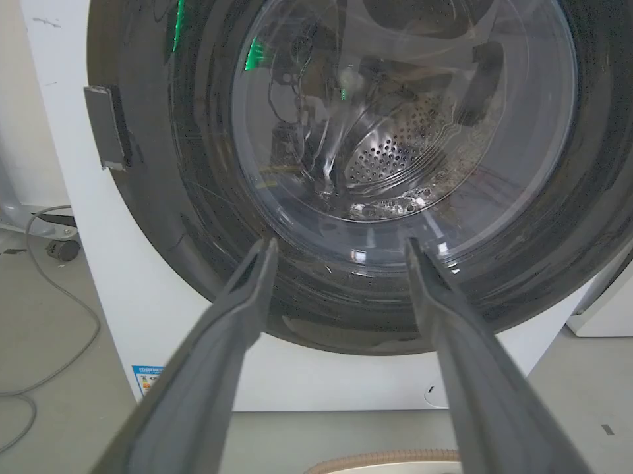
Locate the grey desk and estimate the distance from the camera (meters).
I'd need a view that shows the grey desk, and this one doesn't.

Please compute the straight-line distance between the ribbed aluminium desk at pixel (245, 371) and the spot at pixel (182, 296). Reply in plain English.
I can't see the ribbed aluminium desk here.

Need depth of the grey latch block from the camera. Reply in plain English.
The depth is 0.245m.

